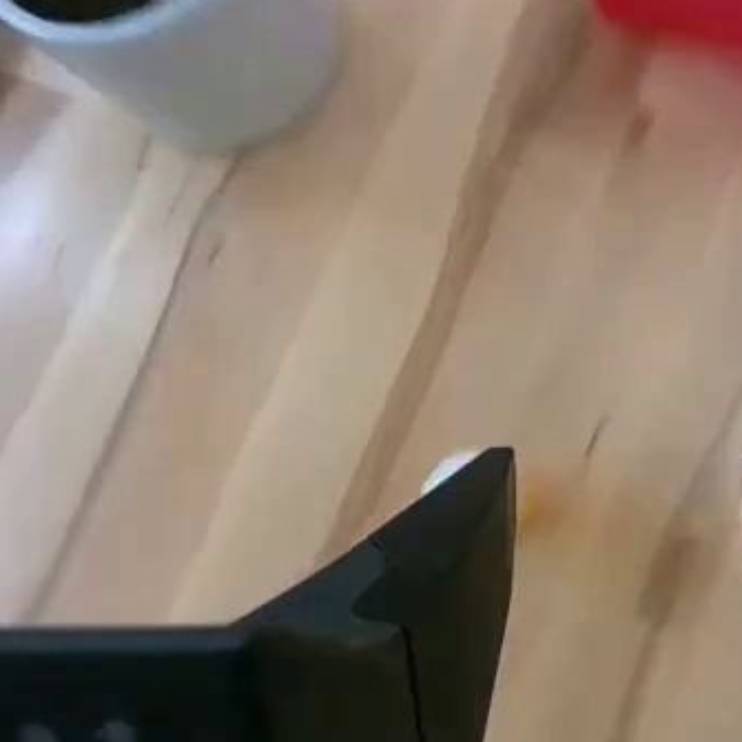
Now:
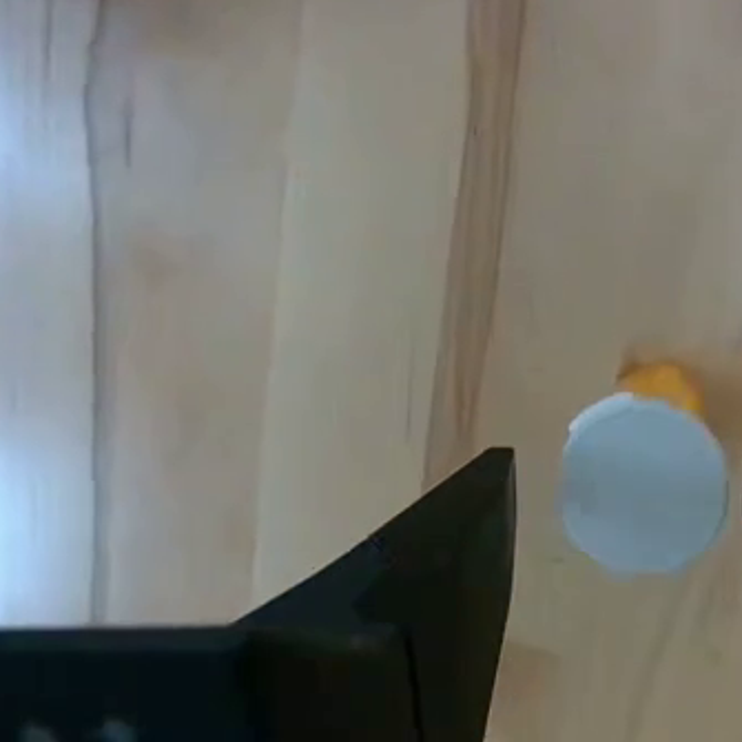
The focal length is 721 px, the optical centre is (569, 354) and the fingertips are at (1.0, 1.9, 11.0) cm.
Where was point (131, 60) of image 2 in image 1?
[230, 219]
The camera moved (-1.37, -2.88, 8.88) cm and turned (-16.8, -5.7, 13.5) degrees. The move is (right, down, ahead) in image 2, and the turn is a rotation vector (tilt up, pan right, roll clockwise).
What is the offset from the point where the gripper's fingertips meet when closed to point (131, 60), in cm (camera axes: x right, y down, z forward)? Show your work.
Match in image 1: (230, 219)
Lens distortion: small
Without the rotation = (230, 219) rotated by (16.8, 5.7, -13.5) degrees = (241, 77)
Disparity in x = 241 - 131 = 110 px
Pixels from centre = 241 - 569 = -328 px
Depth = (focal length * move right - pixels from centre * move ahead) / disparity = (721 * (-1.37) - (-328) * 8.88) / 110 = (-987.77 - (-2912.64)) / 110 = 1924.87 / 110 = 17.5 cm
Right of the camera: about -10.8 cm
Down from the camera: about -7.2 cm
Offset = (right, down, depth) - fingertips = (-10.8, -7.2, 17.5) - (1.0, 1.9, 11.0) = (-11.8, -9.1, 6.5) cm
Is that point where the fingertips would close? no
